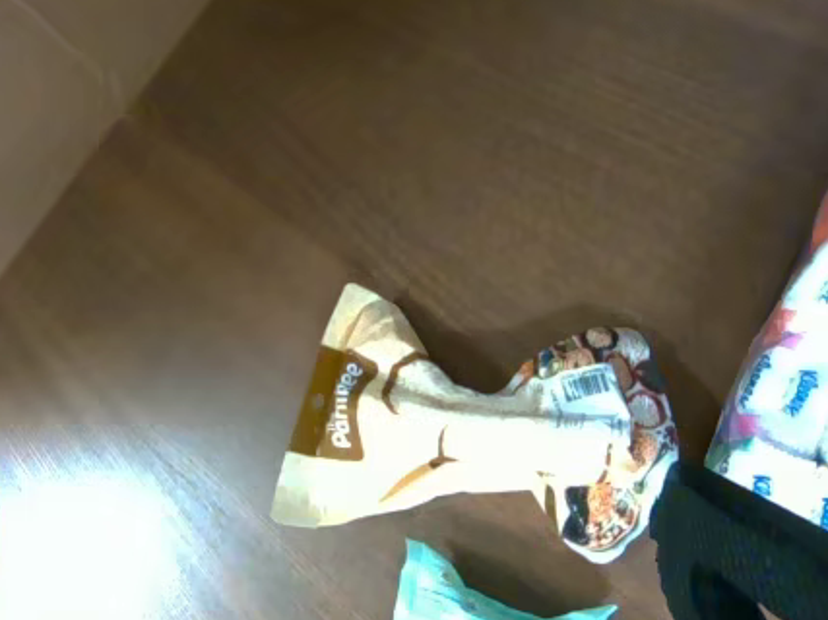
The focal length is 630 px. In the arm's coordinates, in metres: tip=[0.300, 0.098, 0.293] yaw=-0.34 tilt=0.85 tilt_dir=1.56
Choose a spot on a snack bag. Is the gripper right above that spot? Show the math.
Snack bag: pixel (406, 440)
Where the gripper would land: (523, 498)
Error right in the picture ≈ -0.059 m
Error up in the picture ≈ 0.031 m
Picture right, in the arm's axes = (cos(yaw), sin(yaw)) = (cos(-0.34), sin(-0.34)) = (0.943, -0.333)
Picture up, in the arm's axes = (-sin(yaw), cos(yaw)) = (0.333, 0.943)
Move = error right * picture right + error up * picture up = -0.059 * (0.943, -0.333) + 0.031 * (0.333, 0.943) = (-0.045, 0.049) m
New position = tip + move = (0.300, 0.098) + (-0.045, 0.049) = (0.255, 0.147) m
Distance to move = sqrt((-0.045)^2 + 0.049^2) = 0.067 m
Lined up (within 0.02 m)? 0.067 >= 0.02, so no
